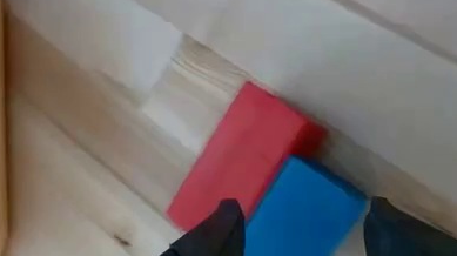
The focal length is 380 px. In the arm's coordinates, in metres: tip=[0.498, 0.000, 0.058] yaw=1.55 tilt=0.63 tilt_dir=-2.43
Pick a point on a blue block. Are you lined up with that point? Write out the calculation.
Blue block: pixel (294, 243)
Spot straight below the gripper: (321, 216)
Error right in the picture: about -0.009 m
Error up in the picture: about -0.009 m
Picture right, in the arm's axes = (cos(yaw), sin(yaw)) = (cos(1.55), sin(1.55)) = (0.021, 1.000)
Picture up, in the arm's axes = (-sin(yaw), cos(yaw)) = (-1.000, 0.021)
Move = error right * picture right + error up * picture up = -0.009 * (0.021, 1.000) + (-0.009) * (-1.000, 0.021) = (0.009, -0.009) m
New position = tip + move = (0.498, 0.000) + (0.009, -0.009) = (0.507, -0.009) m
Length of the move = sqrt(0.009^2 + (-0.009)^2) = 0.013 m
Lined up (within 0.02 m)? 0.013 < 0.02, so yes
